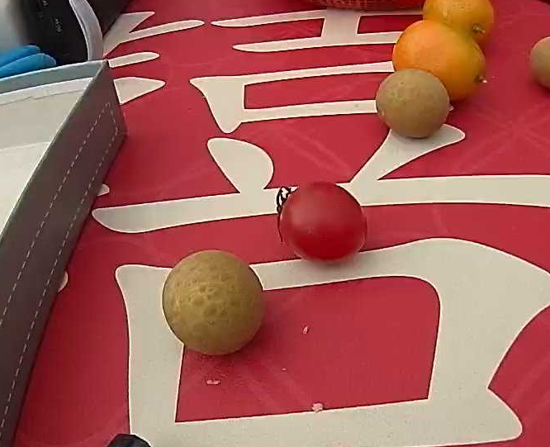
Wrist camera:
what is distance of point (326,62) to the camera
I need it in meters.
0.229m
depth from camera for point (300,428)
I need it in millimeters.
112mm
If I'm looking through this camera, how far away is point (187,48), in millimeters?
262mm
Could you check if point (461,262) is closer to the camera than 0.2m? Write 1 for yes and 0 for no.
1
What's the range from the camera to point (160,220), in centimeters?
16.9cm
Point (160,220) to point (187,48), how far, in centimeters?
13.2cm
